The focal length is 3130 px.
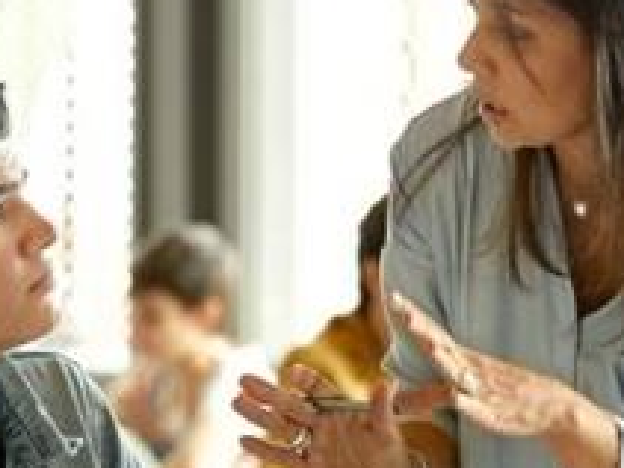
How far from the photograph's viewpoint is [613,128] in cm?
278

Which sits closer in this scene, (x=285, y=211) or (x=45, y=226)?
(x=45, y=226)

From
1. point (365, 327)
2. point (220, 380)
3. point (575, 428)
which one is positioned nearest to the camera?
point (575, 428)

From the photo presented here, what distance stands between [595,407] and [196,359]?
4.74 m

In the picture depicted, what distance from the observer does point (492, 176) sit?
2897 mm

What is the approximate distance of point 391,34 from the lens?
297 inches

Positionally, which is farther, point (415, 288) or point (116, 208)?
point (116, 208)

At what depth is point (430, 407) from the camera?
273 cm

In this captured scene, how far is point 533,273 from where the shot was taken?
2862mm

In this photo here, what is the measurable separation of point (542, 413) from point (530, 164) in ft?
1.14

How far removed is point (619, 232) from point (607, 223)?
0.02 m

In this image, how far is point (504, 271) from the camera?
287cm

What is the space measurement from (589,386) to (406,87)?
4703mm

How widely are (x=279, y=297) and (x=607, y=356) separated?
5.04 meters

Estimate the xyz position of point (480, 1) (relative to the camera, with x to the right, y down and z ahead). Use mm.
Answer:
(150, -207, 2823)

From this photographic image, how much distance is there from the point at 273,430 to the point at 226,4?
16.5ft

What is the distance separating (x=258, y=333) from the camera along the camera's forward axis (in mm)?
7872

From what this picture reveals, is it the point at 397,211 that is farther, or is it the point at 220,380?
the point at 220,380

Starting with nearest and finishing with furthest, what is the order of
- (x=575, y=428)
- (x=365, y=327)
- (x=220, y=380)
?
(x=575, y=428) → (x=365, y=327) → (x=220, y=380)

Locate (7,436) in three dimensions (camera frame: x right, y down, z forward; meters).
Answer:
(-0.28, 0.18, 2.82)

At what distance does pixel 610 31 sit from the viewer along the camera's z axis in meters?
2.76

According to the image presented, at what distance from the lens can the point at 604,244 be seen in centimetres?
286

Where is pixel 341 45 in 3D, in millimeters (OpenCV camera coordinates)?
(71, -456, 7652)
